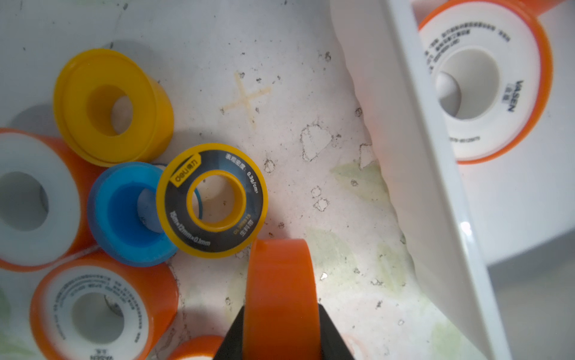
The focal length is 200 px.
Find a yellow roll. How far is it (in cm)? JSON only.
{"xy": [108, 106], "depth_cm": 11.8}
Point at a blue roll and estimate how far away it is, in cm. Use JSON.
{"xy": [130, 214], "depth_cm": 11.8}
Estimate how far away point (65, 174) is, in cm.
10.5
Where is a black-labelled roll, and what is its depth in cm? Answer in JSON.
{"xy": [211, 199], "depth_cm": 12.7}
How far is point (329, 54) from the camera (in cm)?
11.8
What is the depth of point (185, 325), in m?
0.137
